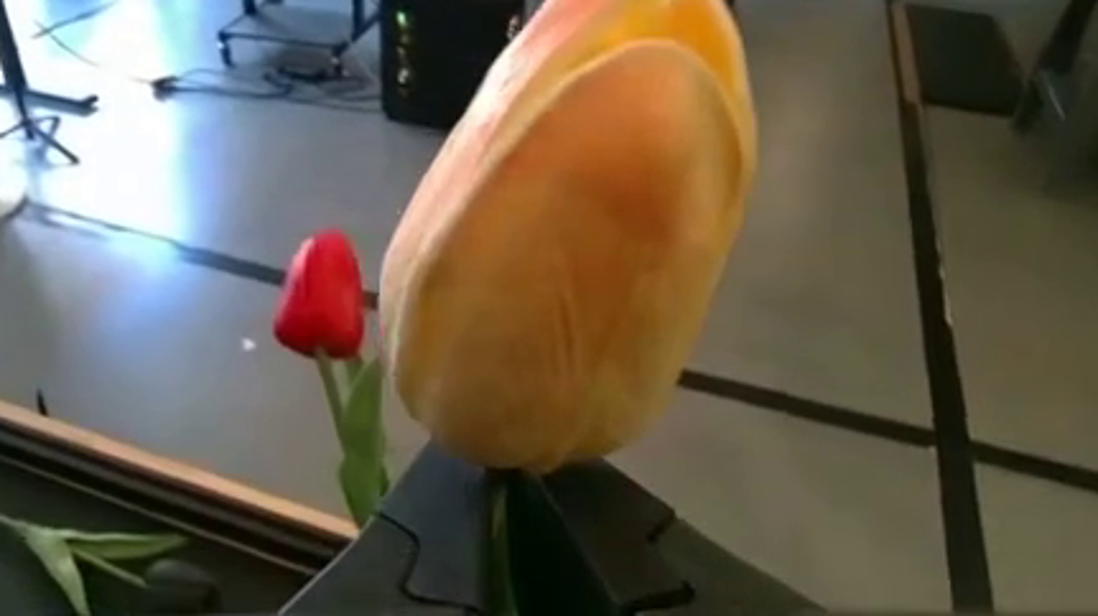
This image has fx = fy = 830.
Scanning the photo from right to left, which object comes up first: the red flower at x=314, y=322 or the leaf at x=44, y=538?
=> the red flower
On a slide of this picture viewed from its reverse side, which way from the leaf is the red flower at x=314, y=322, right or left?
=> left
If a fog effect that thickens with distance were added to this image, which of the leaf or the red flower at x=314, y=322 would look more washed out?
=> the leaf
